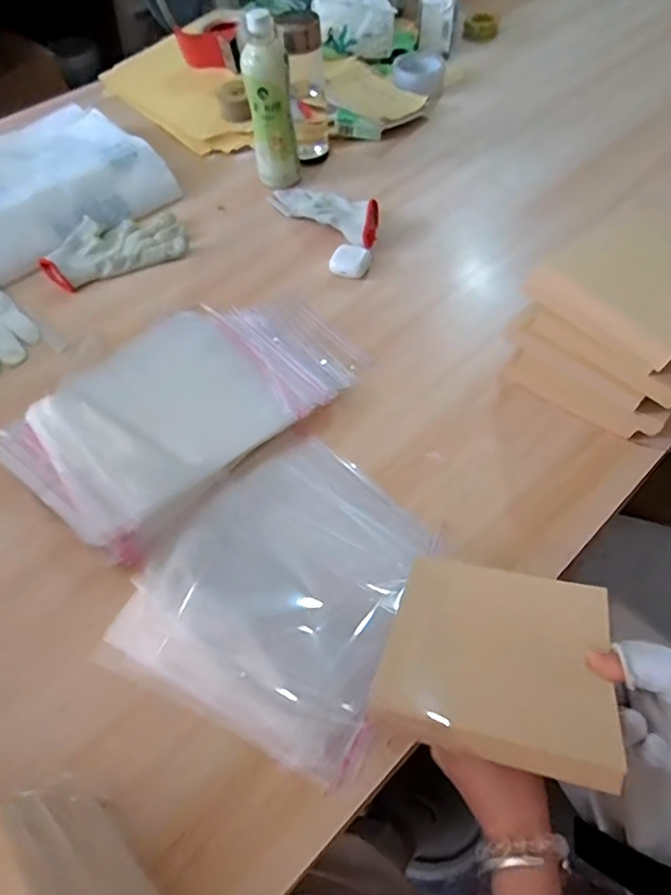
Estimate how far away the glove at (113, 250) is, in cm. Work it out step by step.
Endpoints: (41, 268), (182, 223)
Real size: about 20.2 cm
Size in pixels = sqrt((182 - 41)^2 + (268 - 223)^2) = 148 px
Focal length: about 570 px
Depth = focal length * real size / size in pixels = 570 * 20.2 / 148 = 77.8 cm
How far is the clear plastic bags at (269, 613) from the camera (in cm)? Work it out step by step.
Endpoints: (375, 485), (218, 717)
Real size: about 24.9 cm
Size in pixels = sqrt((375 - 218)^2 + (717 - 485)^2) = 280 px
Depth = focal length * real size / size in pixels = 570 * 24.9 / 280 = 50.7 cm
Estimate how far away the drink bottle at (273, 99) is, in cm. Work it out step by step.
Endpoints: (256, 7), (282, 189)
Real size: about 25.3 cm
Size in pixels = sqrt((282 - 256)^2 + (189 - 7)^2) = 184 px
Depth = focal length * real size / size in pixels = 570 * 25.3 / 184 = 78.4 cm
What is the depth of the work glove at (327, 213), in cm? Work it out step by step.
Endpoints: (271, 204), (379, 221)
Real size: about 15.0 cm
Size in pixels = sqrt((379 - 271)^2 + (221 - 204)^2) = 109 px
Depth = focal length * real size / size in pixels = 570 * 15.0 / 109 = 78.4 cm
